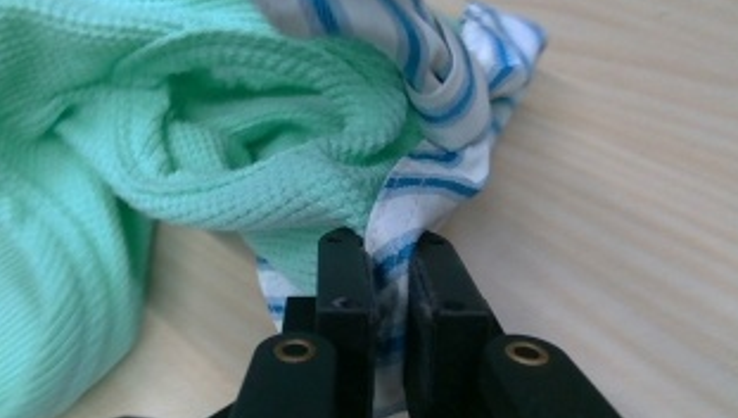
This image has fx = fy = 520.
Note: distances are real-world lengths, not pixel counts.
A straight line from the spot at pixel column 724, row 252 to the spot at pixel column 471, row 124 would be 0.10 m long.
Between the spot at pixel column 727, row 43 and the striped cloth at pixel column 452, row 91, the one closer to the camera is the striped cloth at pixel column 452, row 91.
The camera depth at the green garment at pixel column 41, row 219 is 0.13 m.
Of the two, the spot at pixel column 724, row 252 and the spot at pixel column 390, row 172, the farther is the spot at pixel column 724, row 252.
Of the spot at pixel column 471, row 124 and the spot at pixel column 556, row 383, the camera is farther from the spot at pixel column 471, row 124.
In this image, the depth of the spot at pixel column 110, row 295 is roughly 0.14 m.
